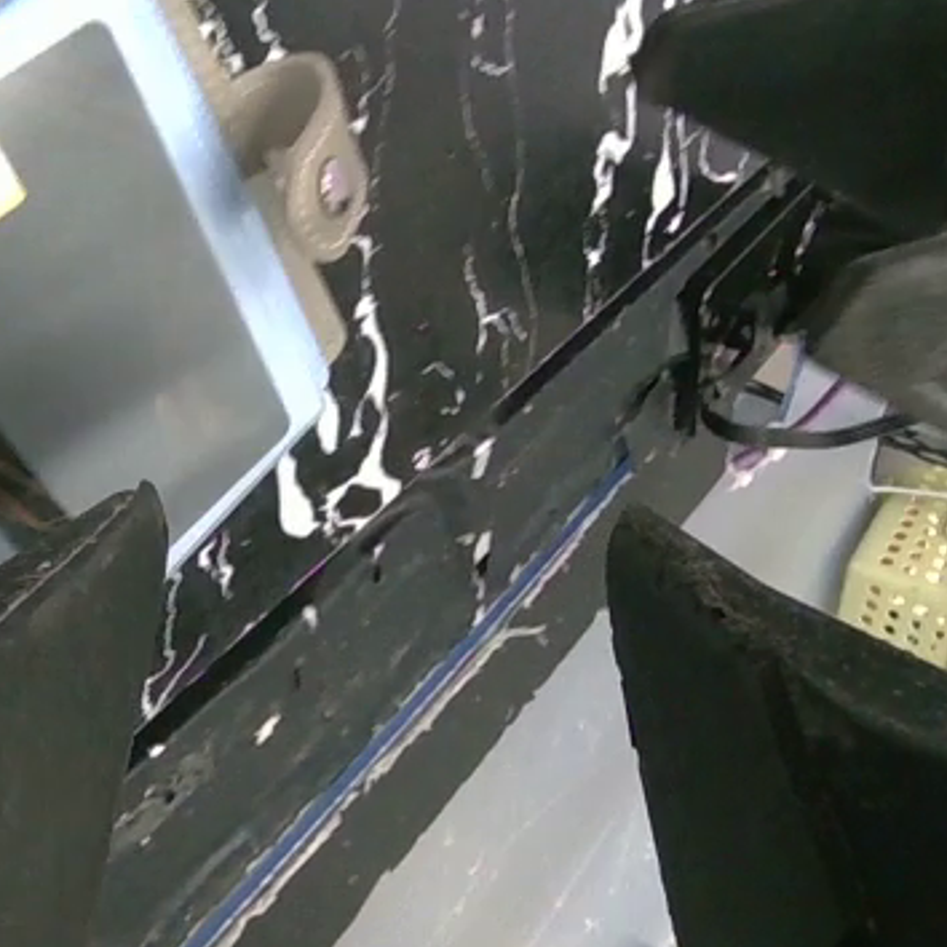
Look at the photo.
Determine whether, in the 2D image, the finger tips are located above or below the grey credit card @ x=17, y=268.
Below.
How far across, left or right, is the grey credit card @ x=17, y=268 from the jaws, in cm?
Left by 5.2 cm.
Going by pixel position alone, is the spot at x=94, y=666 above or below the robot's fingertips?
Below.
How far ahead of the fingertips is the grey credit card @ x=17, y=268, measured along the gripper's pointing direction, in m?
0.027 m.
